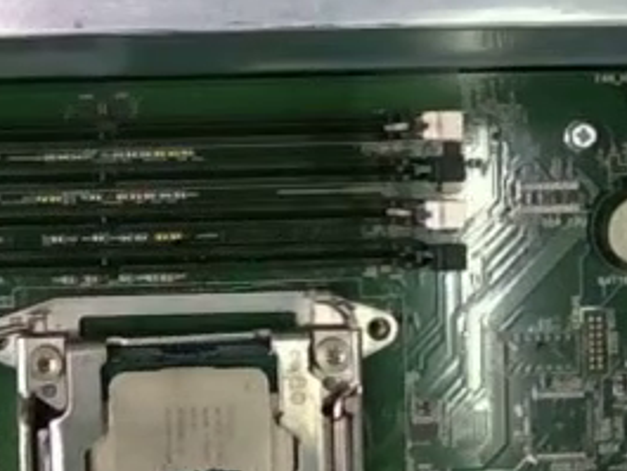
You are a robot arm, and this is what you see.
Compute the norm of the vector from the cpu at (195, 431) to point (150, 192). (Unit: centimetres) Answer: 5.8 cm
How far is the cpu at (195, 431) from me, looking through this camera in centimetres? Answer: 22.7 cm
Is point (31, 280) in excess of 15 cm from the lens? Answer: yes
